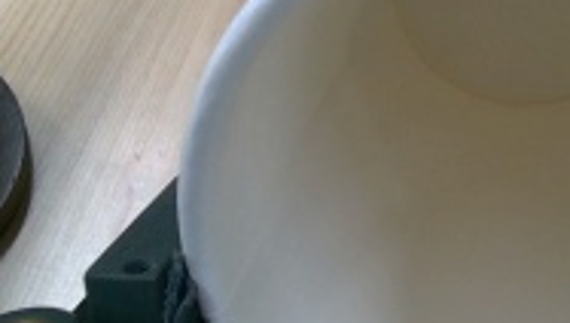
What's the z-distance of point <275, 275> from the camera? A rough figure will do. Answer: 0.09 m
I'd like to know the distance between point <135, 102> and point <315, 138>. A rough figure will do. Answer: 0.17 m
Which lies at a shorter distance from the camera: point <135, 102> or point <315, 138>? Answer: Point <315, 138>
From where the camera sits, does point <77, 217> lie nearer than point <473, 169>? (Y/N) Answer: N
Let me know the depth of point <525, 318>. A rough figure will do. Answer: 0.09 m
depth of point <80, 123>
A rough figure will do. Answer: 0.24 m
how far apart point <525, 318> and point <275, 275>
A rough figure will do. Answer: 0.04 m
